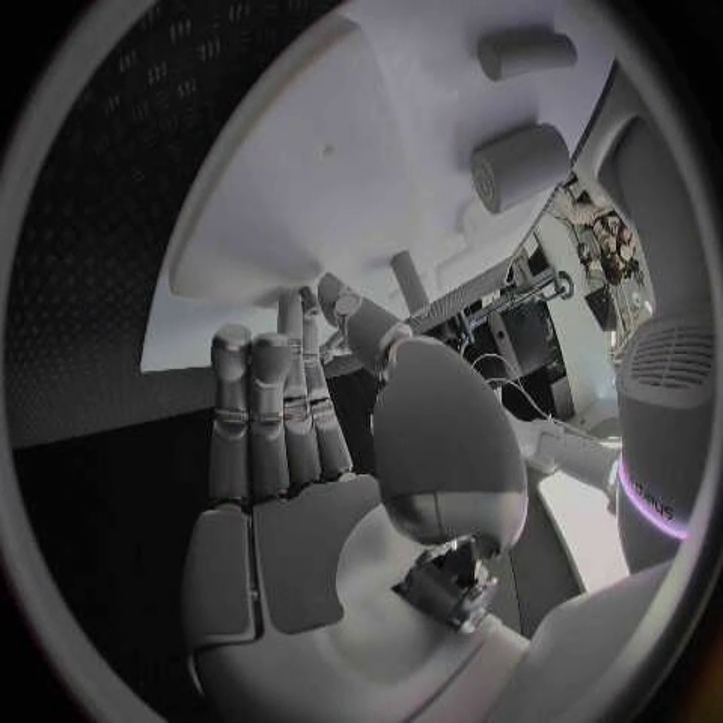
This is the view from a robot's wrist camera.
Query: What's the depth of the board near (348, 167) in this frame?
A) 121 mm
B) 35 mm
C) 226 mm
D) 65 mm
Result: D) 65 mm
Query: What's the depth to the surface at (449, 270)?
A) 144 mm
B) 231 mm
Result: B) 231 mm
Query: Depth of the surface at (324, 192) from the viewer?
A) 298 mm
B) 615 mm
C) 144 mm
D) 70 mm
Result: D) 70 mm
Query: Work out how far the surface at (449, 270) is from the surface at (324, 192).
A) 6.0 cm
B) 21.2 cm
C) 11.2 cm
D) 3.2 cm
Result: B) 21.2 cm
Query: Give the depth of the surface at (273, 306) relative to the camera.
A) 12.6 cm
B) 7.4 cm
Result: A) 12.6 cm
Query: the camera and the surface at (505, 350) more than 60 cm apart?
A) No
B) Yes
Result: B) Yes
